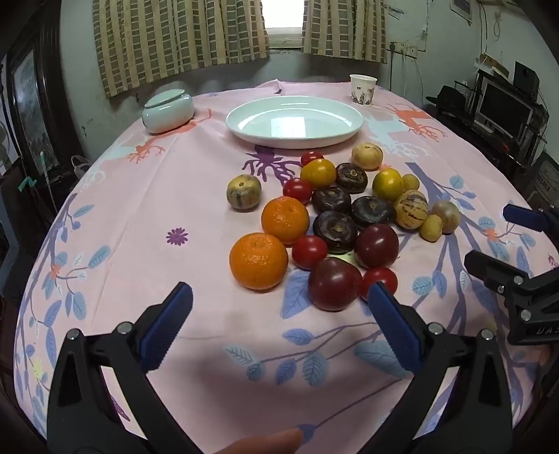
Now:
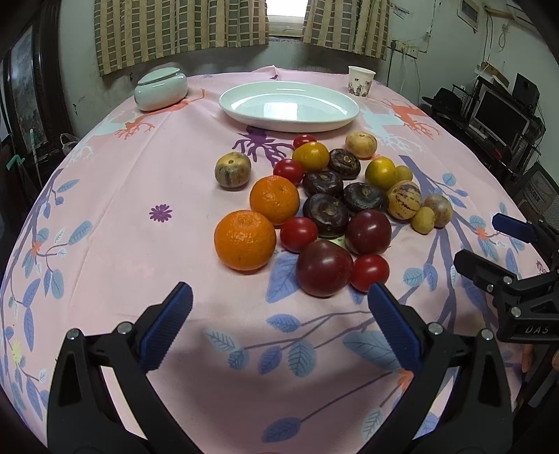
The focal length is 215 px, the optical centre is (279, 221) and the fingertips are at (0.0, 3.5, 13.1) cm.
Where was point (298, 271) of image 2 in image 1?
[310, 287]
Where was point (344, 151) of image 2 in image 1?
[351, 164]
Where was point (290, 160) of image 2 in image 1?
[299, 179]
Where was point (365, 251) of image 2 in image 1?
[373, 264]
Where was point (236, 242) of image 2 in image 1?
[250, 264]
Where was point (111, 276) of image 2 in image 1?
[132, 297]
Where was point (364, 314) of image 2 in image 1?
[374, 324]
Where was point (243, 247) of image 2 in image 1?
[256, 268]
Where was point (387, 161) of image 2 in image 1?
[393, 172]
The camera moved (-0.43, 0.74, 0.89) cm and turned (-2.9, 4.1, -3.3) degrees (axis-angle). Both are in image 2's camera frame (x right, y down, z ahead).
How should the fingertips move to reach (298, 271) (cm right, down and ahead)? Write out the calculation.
Match in image 1: (310, 287)
Lens distortion: small
Corrected for the turn = (310, 287) rotated by (2.9, -4.1, 3.3) degrees = (291, 276)
Parallax in x = 291 - 298 = -7 px, too small to triangulate
Depth by eye ≈ 14.2 cm
Right of the camera = (x - centre x) * depth / focal length = (298 - 279) * 14.2 / 215 = 1.3 cm
Down from the camera = (y - centre y) * depth / focal length = (271 - 221) * 14.2 / 215 = 3.3 cm
Offset = (right, down, depth) - fingertips = (1.3, 3.3, 14.2) - (0.0, 3.5, 13.1) = (1.3, -0.2, 1.1) cm
Would closing now pinch that exact spot? maybe
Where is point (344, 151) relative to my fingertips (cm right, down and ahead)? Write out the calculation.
Match in image 1: (351, 164)
Lens distortion: small
Corrected for the turn = (351, 164) rotated by (2.9, -4.1, 3.3) degrees = (339, 157)
Parallax in y = 157 - 151 = 6 px, too small to triangulate
Depth by eye ≈ 24.6 cm
Right of the camera ≈ 8.0 cm
Down from the camera ≈ -8.7 cm
Offset = (right, down, depth) - fingertips = (8.0, -8.7, 24.6) - (0.0, 3.5, 13.1) = (8.0, -12.2, 11.5) cm
Would closing now pinch that exact spot? no
